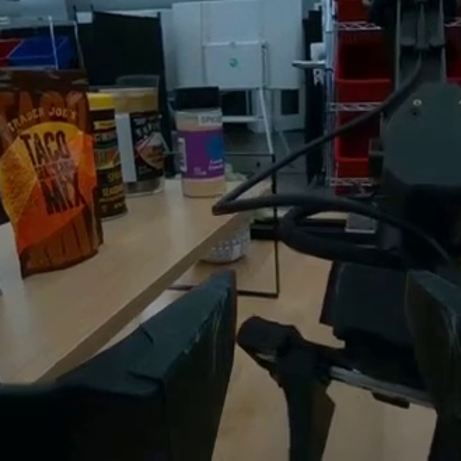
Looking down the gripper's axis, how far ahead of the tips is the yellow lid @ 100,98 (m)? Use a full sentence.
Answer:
The forward distance from the fingertips along the gripper's pointing direction to the yellow lid @ 100,98 is 0.291 meters.
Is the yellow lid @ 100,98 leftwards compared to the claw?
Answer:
Yes.
